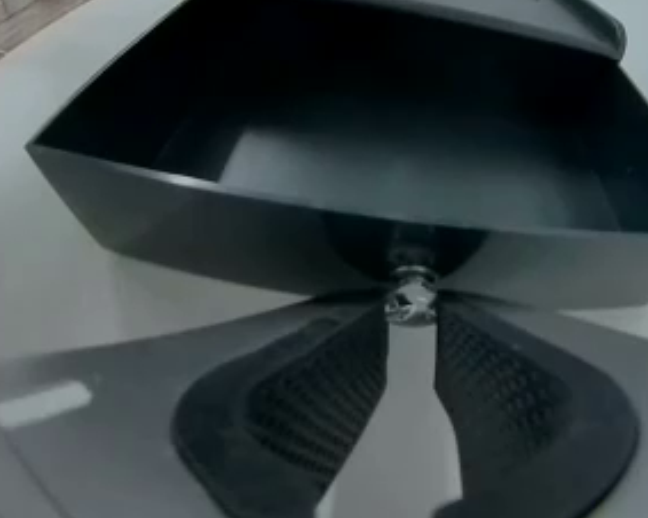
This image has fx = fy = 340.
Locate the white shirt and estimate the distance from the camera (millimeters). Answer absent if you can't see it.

absent

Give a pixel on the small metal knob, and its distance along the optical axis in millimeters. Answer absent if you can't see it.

(x=408, y=294), 111 millimeters

